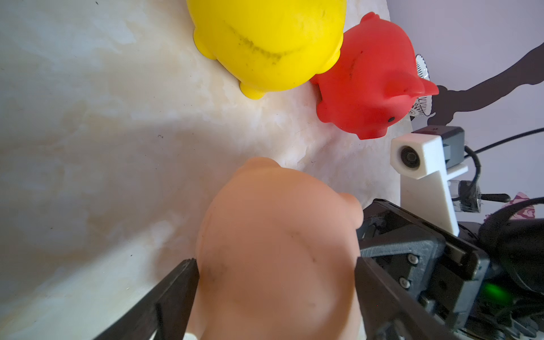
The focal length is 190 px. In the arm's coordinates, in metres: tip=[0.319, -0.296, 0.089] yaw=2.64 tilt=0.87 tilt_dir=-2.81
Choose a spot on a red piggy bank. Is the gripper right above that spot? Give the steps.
Red piggy bank: pixel (368, 82)
Spot straight below the gripper: (273, 270)
Offset right in the image ≈ 0.121 m
Offset up in the image ≈ 0.136 m
Image right, in the arm's axes = (cos(yaw), sin(yaw)) = (cos(2.64), sin(2.64)) = (-0.877, 0.481)
Image up, in the arm's axes = (-sin(yaw), cos(yaw)) = (-0.481, -0.877)
Move = offset right · image right + offset up · image up = 0.121 · (-0.877, 0.481) + 0.136 · (-0.481, -0.877) = (-0.172, -0.061) m
Goal = tip + move = (0.319, -0.296) + (-0.172, -0.061) = (0.147, -0.357) m
Length of the move = √((-0.172)² + (-0.061)²) = 0.182 m
Lined up (within 0.02 m)? 0.182 ≥ 0.02, so no
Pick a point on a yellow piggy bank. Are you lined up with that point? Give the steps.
Yellow piggy bank: pixel (265, 41)
Spot straight below the gripper: (273, 270)
Offset right in the image ≈ 0.000 m
Offset up in the image ≈ 0.121 m
Image right, in the arm's axes = (cos(yaw), sin(yaw)) = (cos(2.64), sin(2.64)) = (-0.877, 0.481)
Image up, in the arm's axes = (-sin(yaw), cos(yaw)) = (-0.481, -0.877)
Move = offset right · image right + offset up · image up = 0.000 · (-0.877, 0.481) + 0.121 · (-0.481, -0.877) = (-0.058, -0.106) m
Goal = tip + move = (0.319, -0.296) + (-0.058, -0.106) = (0.261, -0.402) m
Length of the move = √((-0.058)² + (-0.106)²) = 0.121 m
Lined up (within 0.02 m)? 0.121 ≥ 0.02, so no
